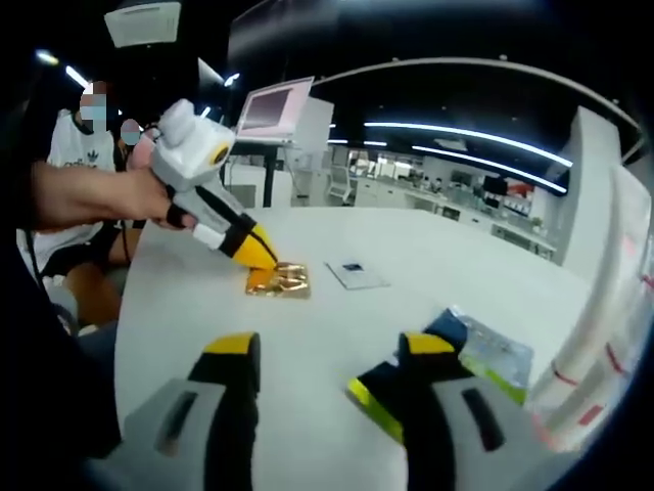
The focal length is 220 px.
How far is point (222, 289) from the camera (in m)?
0.188
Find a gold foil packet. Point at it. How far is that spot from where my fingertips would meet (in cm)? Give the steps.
Where the fingertips would meet: pixel (344, 330), depth ~ 12.8 cm
Gold foil packet: pixel (287, 280), depth ~ 22.6 cm
Forward = object depth - fingertip depth = 22.6 - 12.8 = 9.8 cm
Right of the fingertips ~ -5.2 cm
Down from the fingertips ~ -1.5 cm
Straight-line distance = sqrt(forward**2 + right**2 + down**2) = sqrt(9.8**2 + (-5.2)**2 + (-1.5)**2) = 11.2 cm
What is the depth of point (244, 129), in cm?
71.2
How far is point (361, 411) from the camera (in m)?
0.096
